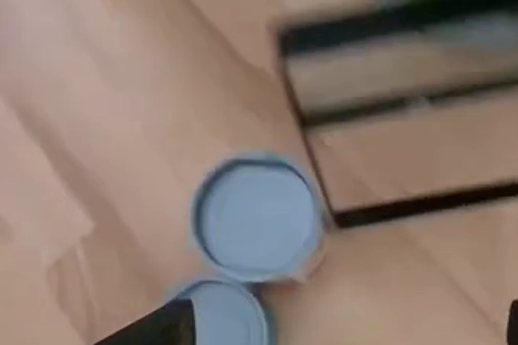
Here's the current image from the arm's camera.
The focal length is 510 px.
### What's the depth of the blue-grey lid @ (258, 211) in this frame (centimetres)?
24.8 centimetres

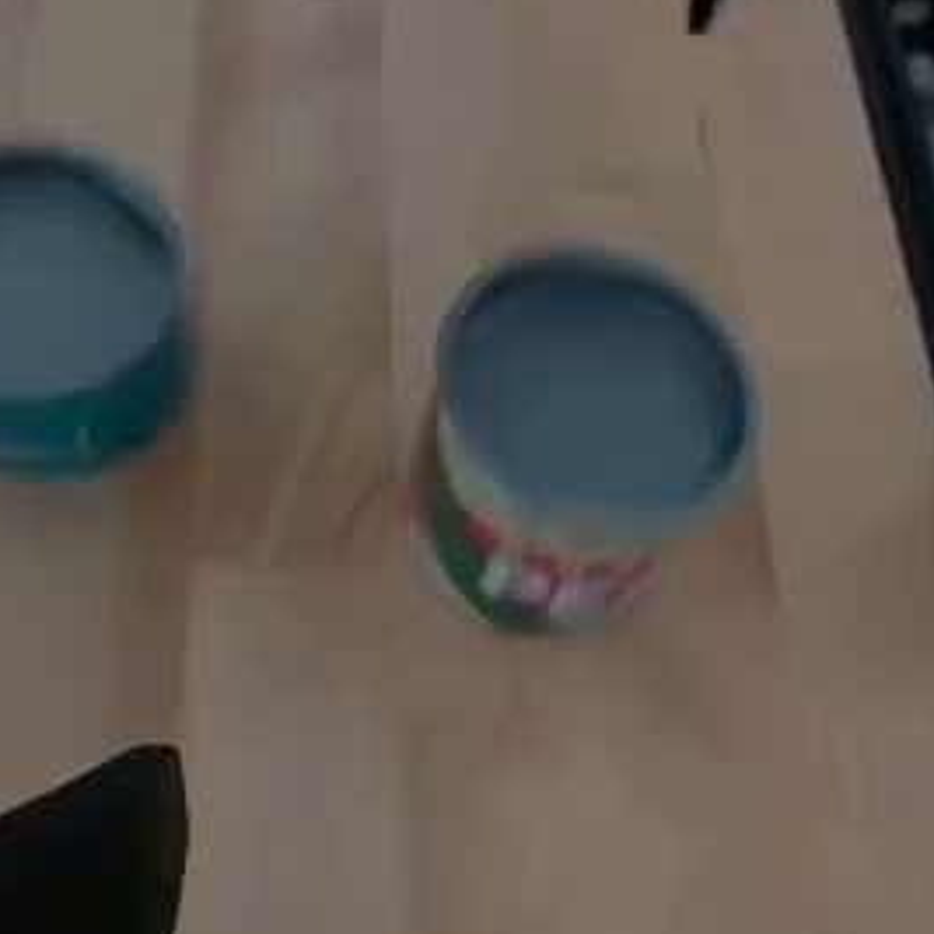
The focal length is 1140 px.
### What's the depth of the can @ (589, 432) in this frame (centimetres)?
21.9 centimetres

